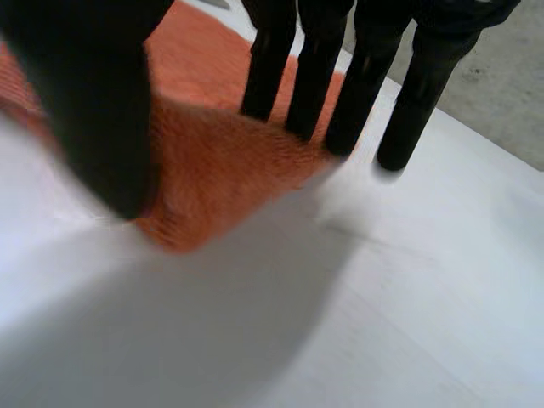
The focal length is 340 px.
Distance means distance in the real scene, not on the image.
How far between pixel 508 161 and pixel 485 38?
0.654ft

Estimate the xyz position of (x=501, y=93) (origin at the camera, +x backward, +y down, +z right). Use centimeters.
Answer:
(-53.6, -17.3, 37.5)

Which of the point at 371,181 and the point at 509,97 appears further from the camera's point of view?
the point at 509,97

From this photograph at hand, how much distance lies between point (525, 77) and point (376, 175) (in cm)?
44.5

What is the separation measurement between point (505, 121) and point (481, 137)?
0.139 feet

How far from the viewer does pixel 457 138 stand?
0.464m

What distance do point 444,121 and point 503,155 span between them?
10.4 centimetres

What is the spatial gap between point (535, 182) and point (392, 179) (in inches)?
13.47

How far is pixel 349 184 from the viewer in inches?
8.98

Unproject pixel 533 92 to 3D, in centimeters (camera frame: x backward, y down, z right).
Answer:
(-51.3, -16.9, 40.9)

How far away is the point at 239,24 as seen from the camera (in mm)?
432

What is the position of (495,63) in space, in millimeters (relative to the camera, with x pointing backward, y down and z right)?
(-527, -219, 359)

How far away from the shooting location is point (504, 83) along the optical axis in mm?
529

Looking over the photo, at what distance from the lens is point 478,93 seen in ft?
1.807

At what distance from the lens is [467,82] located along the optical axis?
0.556m

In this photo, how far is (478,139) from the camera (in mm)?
523

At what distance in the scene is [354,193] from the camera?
22.2 cm

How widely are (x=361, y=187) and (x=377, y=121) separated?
0.529 ft

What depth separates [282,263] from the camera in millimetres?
163
